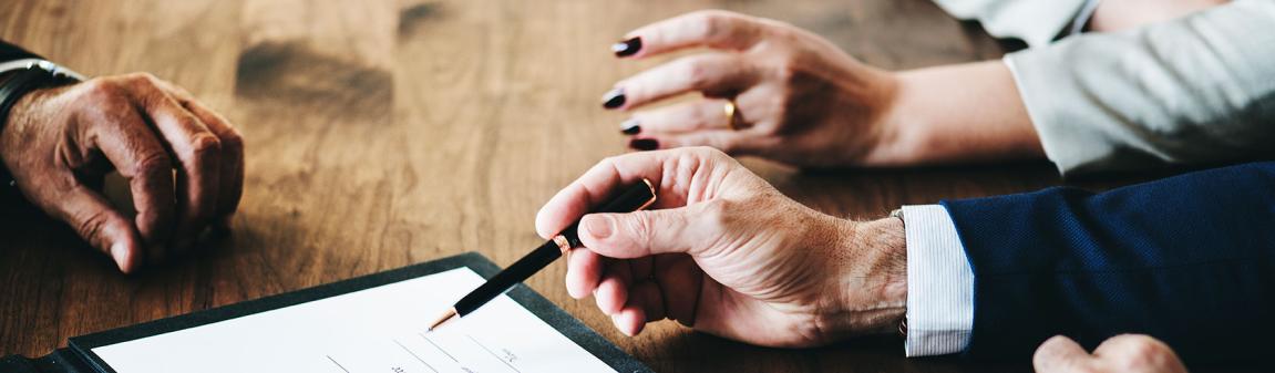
[request] Judging by the image, how wide do you think the black ballpoint pen located at (547, 252) is? (in centimeters) Leave out the unit.
[reply] 1.0
[request] What length does the black ballpoint pen located at (547, 252) have? (in centimeters) Leave out the unit.
[reply] 13.0
